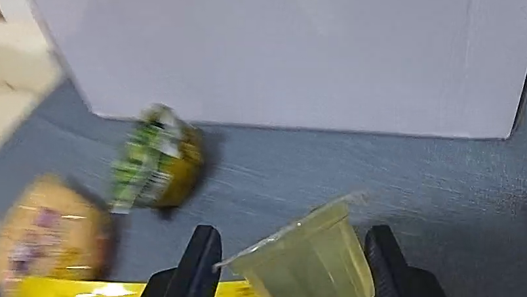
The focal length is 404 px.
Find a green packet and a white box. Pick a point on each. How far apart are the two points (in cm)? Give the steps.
Green packet: at (159, 159), depth ≈ 19.7 cm
White box: at (290, 21), depth ≈ 18.0 cm
Difference in the image plane ≈ 9.2 cm
Depth difference = 19.7 − 18.0 = 1.7 cm
Distance = √(difference in the image plane² + depth difference²) = √(9.2² + 1.7²) = 9.4 cm
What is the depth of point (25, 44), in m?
0.73
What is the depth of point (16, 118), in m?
0.79
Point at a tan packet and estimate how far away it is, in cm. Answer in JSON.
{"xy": [51, 238], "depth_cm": 18.4}
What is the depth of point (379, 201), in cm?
19.2
